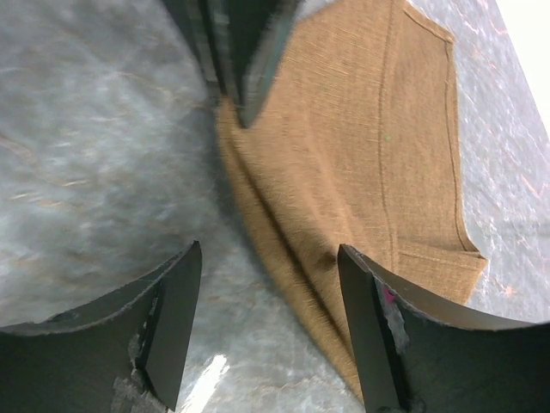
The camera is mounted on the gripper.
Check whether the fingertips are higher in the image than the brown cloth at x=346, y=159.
no
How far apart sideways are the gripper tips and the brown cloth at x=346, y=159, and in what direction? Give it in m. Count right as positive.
0.052
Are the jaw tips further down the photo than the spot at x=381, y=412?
no
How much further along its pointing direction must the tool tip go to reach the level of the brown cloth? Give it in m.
0.091
